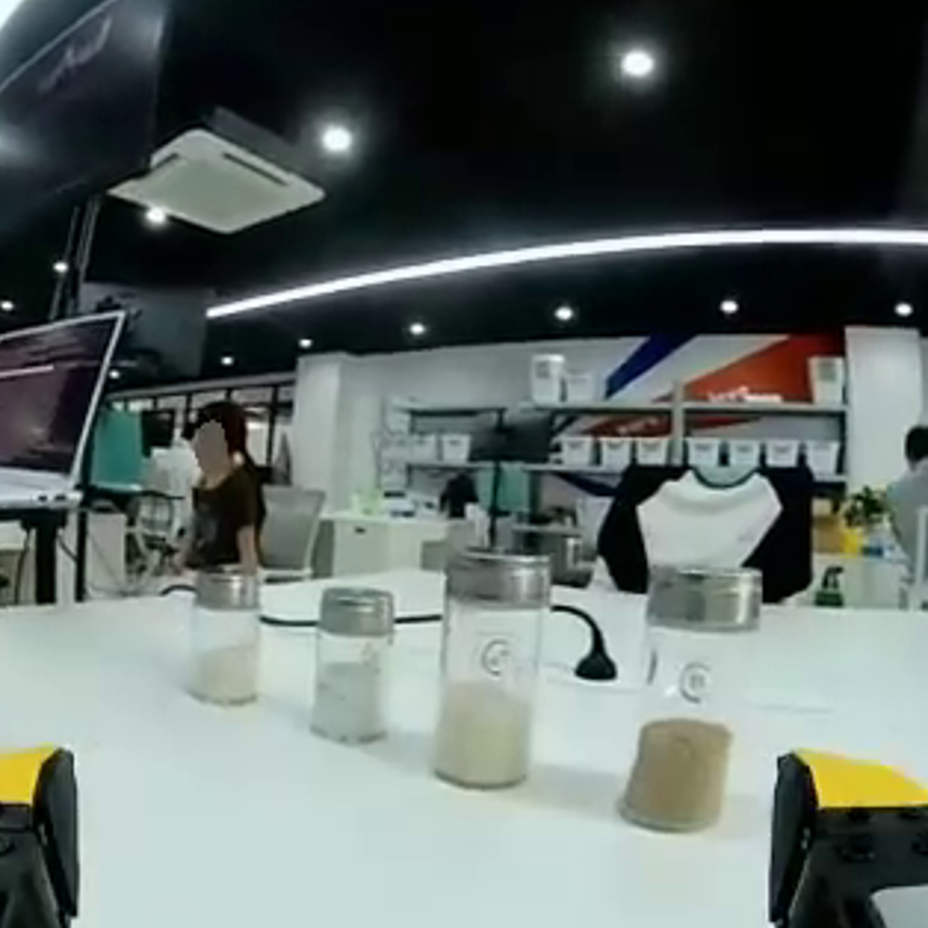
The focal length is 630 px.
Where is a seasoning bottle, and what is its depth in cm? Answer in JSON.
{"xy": [495, 592], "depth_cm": 29.6}
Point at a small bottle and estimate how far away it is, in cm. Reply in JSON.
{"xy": [356, 616], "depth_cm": 35.2}
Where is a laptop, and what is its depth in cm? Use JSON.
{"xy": [48, 370], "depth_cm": 75.0}
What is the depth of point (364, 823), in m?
0.252
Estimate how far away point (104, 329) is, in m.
0.725
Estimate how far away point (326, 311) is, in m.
5.694
